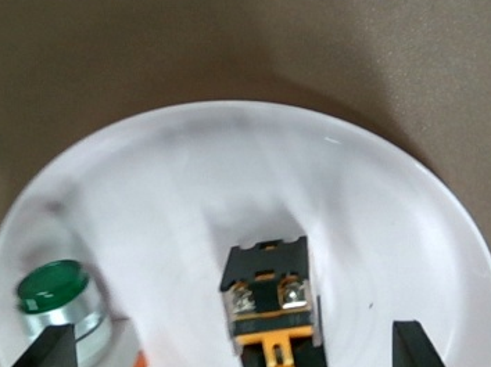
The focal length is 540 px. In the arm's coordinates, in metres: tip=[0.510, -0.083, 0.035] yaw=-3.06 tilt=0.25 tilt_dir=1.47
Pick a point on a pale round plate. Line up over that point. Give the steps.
Pale round plate: pixel (377, 204)
Spot straight below the gripper: (236, 315)
Error right in the picture ≈ 0.047 m
Error up in the picture ≈ 0.024 m
Picture right, in the arm's axes = (cos(yaw), sin(yaw)) = (cos(-3.06), sin(-3.06)) = (-0.997, -0.082)
Picture up, in the arm's axes = (-sin(yaw), cos(yaw)) = (0.082, -0.997)
Move = error right · picture right + error up · picture up = 0.047 · (-0.997, -0.082) + 0.024 · (0.082, -0.997) = (-0.045, -0.028) m
Goal = tip + move = (0.510, -0.083) + (-0.045, -0.028) = (0.465, -0.111) m
Length of the move = √((-0.045)² + (-0.028)²) = 0.053 m
Lined up before moving (within 0.02 m)? 0.053 ≥ 0.02, so no
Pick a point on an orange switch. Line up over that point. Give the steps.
Orange switch: pixel (273, 337)
Spot straight below the gripper: (236, 315)
Error right in the picture ≈ 0.011 m
Error up in the picture ≈ -0.007 m
Picture right, in the arm's axes = (cos(yaw), sin(yaw)) = (cos(-3.06), sin(-3.06)) = (-0.997, -0.082)
Picture up, in the arm's axes = (-sin(yaw), cos(yaw)) = (0.082, -0.997)
Move = error right · picture right + error up · picture up = 0.011 · (-0.997, -0.082) + (-0.007) · (0.082, -0.997) = (-0.012, 0.006) m
Goal = tip + move = (0.510, -0.083) + (-0.012, 0.006) = (0.498, -0.077) m
Length of the move = √((-0.012)² + 0.006²) = 0.013 m
Lined up before moving (within 0.02 m)? 0.013 < 0.02, so yes
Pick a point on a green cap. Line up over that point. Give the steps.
Green cap: pixel (52, 291)
Spot straight below the gripper: (236, 315)
Error right in the picture ≈ -0.064 m
Error up in the picture ≈ 0.000 m
Picture right, in the arm's axes = (cos(yaw), sin(yaw)) = (cos(-3.06), sin(-3.06)) = (-0.997, -0.082)
Picture up, in the arm's axes = (-sin(yaw), cos(yaw)) = (0.082, -0.997)
Move = error right · picture right + error up · picture up = -0.064 · (-0.997, -0.082) + 0.000 · (0.082, -0.997) = (0.064, 0.005) m
Goal = tip + move = (0.510, -0.083) + (0.064, 0.005) = (0.574, -0.078) m
Length of the move = √(0.064² + 0.005²) = 0.064 m
Lined up before moving (within 0.02 m)? 0.064 ≥ 0.02, so no
